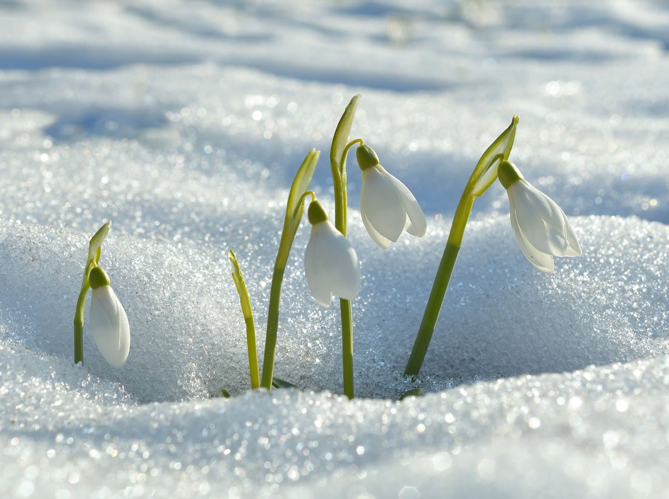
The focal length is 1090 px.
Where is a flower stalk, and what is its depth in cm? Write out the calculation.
Location: (340, 224)
Edges: (348, 396), (351, 99)
Apparent size = sqrt((351 - 348)**2 + (396 - 99)**2) = 297 px
Physical size ~ 8.4 cm
Depth = focal length * physical size / apparent size = 1090 * 8.4 / 297 = 30.8 cm
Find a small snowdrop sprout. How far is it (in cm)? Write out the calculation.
Location: (85, 288)
Edges: (74, 362), (107, 221)
Apparent size = sqrt((107 - 74)**2 + (362 - 221)**2) = 145 px
Physical size ~ 4.1 cm
Depth = focal length * physical size / apparent size = 1090 * 4.1 / 145 = 30.8 cm
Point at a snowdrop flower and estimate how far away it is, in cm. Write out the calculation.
Location: (536, 221)
Edges: (502, 163), (558, 255)
Apparent size = sqrt((558 - 502)**2 + (255 - 163)**2) = 108 px
Physical size ~ 2.9 cm
Depth = focal length * physical size / apparent size = 1090 * 2.9 / 108 = 29.3 cm
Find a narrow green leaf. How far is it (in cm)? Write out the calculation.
Location: (247, 320)
Edges: (230, 250), (258, 386)
Apparent size = sqrt((258 - 230)**2 + (386 - 250)**2) = 139 px
Physical size ~ 3.9 cm
Depth = focal length * physical size / apparent size = 1090 * 3.9 / 139 = 30.6 cm
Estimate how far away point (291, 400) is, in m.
0.286
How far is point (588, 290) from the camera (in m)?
0.363
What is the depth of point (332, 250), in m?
0.275
